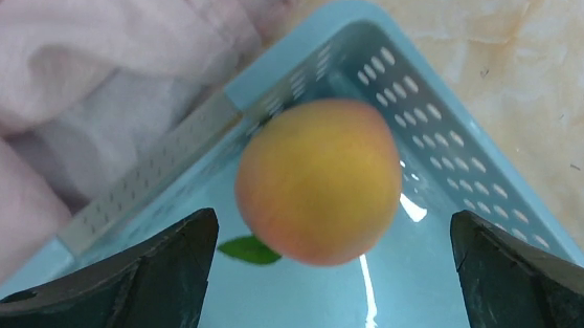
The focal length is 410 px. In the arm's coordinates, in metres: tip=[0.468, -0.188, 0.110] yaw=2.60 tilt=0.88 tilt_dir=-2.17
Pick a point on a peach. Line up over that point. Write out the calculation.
Peach: at (318, 181)
Going straight down, the gripper lands at: (332, 217)
Offset right in the picture ~ -0.005 m
Offset up in the picture ~ 0.014 m
Picture right, in the arm's axes = (cos(yaw), sin(yaw)) = (cos(2.60), sin(2.60)) = (-0.857, 0.516)
Picture up, in the arm's axes = (-sin(yaw), cos(yaw)) = (-0.516, -0.857)
Move = offset right * picture right + offset up * picture up = -0.005 * (-0.857, 0.516) + 0.014 * (-0.516, -0.857) = (-0.003, -0.015) m
Target = tip + move = (0.468, -0.188) + (-0.003, -0.015) = (0.465, -0.203) m
Distance to move = sqrt((-0.003)**2 + (-0.015)**2) = 0.015 m
Lined up already (within 0.02 m)? 0.015 < 0.02, so yes
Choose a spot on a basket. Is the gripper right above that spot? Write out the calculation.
Basket: at (463, 200)
Going straight down, the gripper lands at: (332, 217)
Offset right in the picture ~ 0.075 m
Offset up in the picture ~ 0.002 m
Picture right, in the arm's axes = (cos(yaw), sin(yaw)) = (cos(2.60), sin(2.60)) = (-0.857, 0.516)
Picture up, in the arm's axes = (-sin(yaw), cos(yaw)) = (-0.516, -0.857)
Move = offset right * picture right + offset up * picture up = 0.075 * (-0.857, 0.516) + 0.002 * (-0.516, -0.857) = (-0.065, 0.037) m
Target = tip + move = (0.468, -0.188) + (-0.065, 0.037) = (0.403, -0.151) m
Distance to move = sqrt((-0.065)**2 + 0.037**2) = 0.075 m
Lined up (within 0.02 m)? 0.075 >= 0.02, so no
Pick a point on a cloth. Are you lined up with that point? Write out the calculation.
Cloth: at (86, 33)
Going straight down, the gripper lands at: (332, 217)
Offset right in the picture ~ -0.097 m
Offset up in the picture ~ 0.074 m
Picture right, in the arm's axes = (cos(yaw), sin(yaw)) = (cos(2.60), sin(2.60)) = (-0.857, 0.516)
Picture up, in the arm's axes = (-sin(yaw), cos(yaw)) = (-0.516, -0.857)
Move = offset right * picture right + offset up * picture up = -0.097 * (-0.857, 0.516) + 0.074 * (-0.516, -0.857) = (0.045, -0.113) m
Target = tip + move = (0.468, -0.188) + (0.045, -0.113) = (0.513, -0.301) m
Distance to move = sqrt(0.045**2 + (-0.113)**2) = 0.122 m
Lined up (within 0.02 m)? 0.122 >= 0.02, so no
